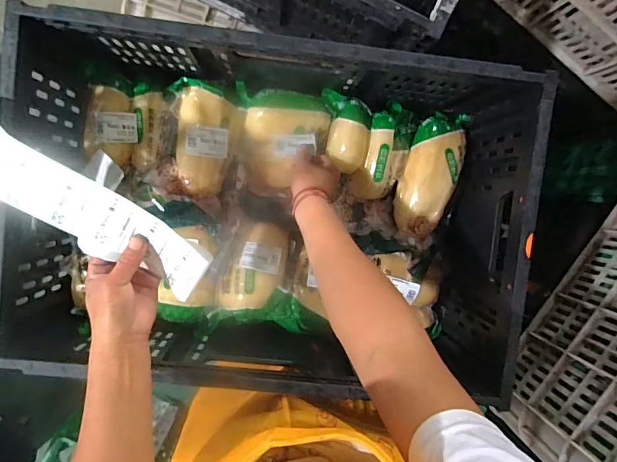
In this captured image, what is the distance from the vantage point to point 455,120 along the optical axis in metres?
0.634

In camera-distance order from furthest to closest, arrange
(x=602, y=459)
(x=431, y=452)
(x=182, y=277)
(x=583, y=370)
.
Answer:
(x=583, y=370) → (x=602, y=459) → (x=182, y=277) → (x=431, y=452)

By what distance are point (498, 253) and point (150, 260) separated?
1.367 ft

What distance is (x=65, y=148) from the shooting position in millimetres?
535

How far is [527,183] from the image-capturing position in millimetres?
479

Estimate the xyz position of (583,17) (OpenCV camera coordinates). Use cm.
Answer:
(38.9, -30.4, 59.4)

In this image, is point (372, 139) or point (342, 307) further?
point (372, 139)

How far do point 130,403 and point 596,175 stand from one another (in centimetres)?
87.7

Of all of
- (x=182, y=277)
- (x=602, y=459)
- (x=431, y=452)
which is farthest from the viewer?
(x=602, y=459)

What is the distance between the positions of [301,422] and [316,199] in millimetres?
253

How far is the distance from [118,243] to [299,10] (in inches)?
15.22

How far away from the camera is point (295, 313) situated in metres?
0.614

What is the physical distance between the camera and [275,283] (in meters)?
0.599

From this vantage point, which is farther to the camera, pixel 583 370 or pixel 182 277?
pixel 583 370

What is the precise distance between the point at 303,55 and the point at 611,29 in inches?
18.01

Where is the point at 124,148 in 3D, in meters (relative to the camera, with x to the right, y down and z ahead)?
(-0.258, -0.116, 0.572)

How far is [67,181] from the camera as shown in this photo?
375mm

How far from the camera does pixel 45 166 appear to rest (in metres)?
0.369

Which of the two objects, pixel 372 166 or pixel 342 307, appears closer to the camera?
pixel 342 307

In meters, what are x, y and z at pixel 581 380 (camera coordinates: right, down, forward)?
(0.377, 0.207, 0.587)

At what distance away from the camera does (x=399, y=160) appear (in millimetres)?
602

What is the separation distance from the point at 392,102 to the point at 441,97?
8.2cm

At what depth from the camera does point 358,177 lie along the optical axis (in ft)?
1.978
